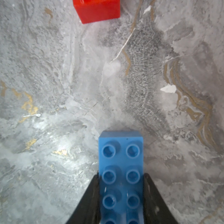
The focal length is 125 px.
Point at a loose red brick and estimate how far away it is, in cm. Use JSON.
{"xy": [97, 10], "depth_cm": 9.1}
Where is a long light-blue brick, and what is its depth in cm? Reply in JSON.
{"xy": [120, 155], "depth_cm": 8.6}
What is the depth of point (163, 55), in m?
0.105
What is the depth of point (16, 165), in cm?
11.0
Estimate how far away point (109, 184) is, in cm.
8.3
